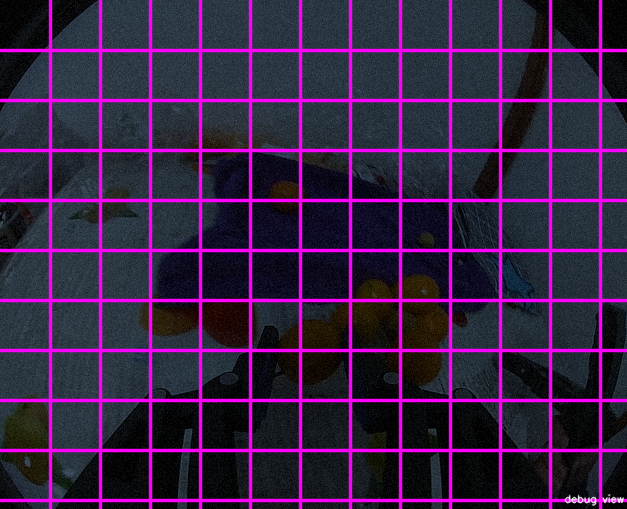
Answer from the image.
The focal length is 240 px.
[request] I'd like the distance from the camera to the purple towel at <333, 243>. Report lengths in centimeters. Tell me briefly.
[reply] 25.4 cm.
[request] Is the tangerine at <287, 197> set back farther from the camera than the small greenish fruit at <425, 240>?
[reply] no
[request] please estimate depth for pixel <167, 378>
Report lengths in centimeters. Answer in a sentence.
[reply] The camera is 11.2 cm from pixel <167, 378>.
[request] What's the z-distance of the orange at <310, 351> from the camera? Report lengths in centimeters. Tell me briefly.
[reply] Looks like 10.4 cm.
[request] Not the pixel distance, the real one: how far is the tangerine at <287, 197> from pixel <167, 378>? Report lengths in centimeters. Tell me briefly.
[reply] Straight line: 20.6 cm.
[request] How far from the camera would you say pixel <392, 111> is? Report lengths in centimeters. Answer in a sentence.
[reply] Pixel <392, 111> sits about 43.1 cm away.
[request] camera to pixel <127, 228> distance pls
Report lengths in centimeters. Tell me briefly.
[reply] Roughly 17.7 cm.
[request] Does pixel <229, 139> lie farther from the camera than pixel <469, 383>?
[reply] yes
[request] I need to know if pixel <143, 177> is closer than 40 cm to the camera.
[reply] yes
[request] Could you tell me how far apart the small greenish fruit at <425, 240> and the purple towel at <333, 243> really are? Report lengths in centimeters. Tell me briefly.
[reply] Just about 15.1 cm.
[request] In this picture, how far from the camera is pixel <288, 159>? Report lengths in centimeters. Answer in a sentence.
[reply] The camera is 31.3 cm from pixel <288, 159>.
